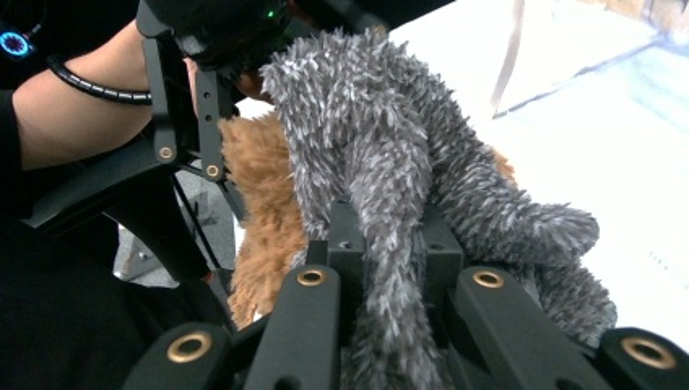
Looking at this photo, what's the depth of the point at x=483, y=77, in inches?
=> 16.2 in
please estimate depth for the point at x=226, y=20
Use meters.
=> 0.155 m
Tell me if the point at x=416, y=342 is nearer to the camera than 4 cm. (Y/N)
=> N
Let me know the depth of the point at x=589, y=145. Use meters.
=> 0.301 m
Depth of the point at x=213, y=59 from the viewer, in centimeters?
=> 16.1 cm
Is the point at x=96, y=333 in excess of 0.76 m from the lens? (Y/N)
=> N
